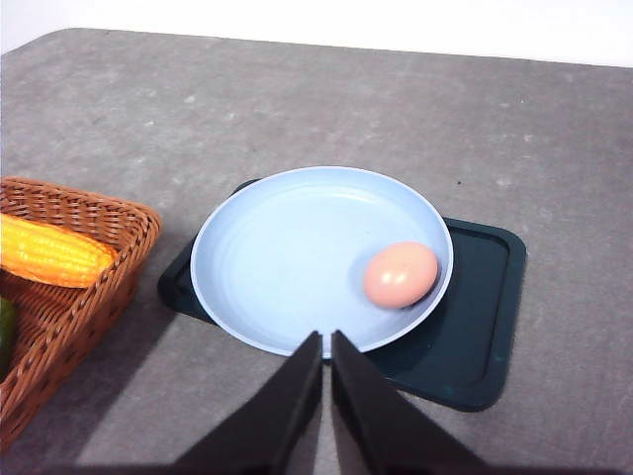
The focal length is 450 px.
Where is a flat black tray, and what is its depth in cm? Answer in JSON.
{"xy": [484, 307], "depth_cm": 32.4}
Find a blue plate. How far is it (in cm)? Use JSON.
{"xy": [286, 257], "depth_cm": 36.5}
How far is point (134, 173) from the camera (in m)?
0.48
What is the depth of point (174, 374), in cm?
30.8
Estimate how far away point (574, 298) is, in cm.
32.8
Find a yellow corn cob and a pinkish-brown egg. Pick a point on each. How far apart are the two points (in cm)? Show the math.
Yellow corn cob: at (49, 252), depth ≈ 33.0 cm
Pinkish-brown egg: at (401, 273), depth ≈ 30.1 cm
Gap in the image plane ≈ 25.4 cm
Depth gap = 33.0 - 30.1 = 2.9 cm
Straight-line distance = √(gap in the image plane² + depth gap²) = √(25.4² + 2.9²) = 25.6 cm
